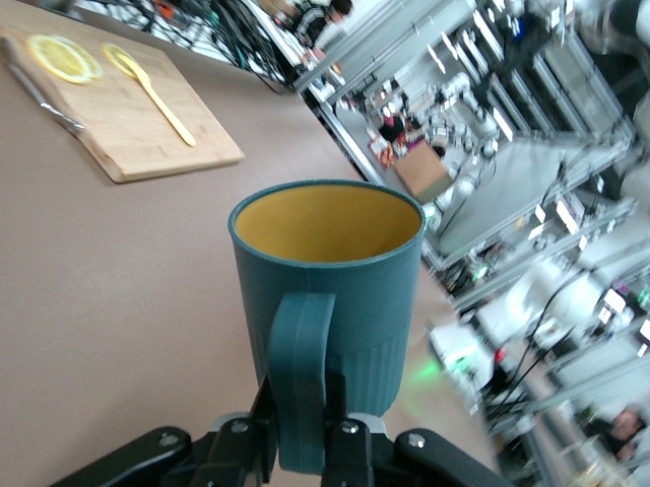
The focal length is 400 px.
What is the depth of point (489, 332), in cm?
100.7
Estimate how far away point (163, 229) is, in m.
0.44
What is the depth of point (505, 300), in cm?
102.2
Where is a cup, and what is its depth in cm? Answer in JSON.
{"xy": [328, 251], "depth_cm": 19.0}
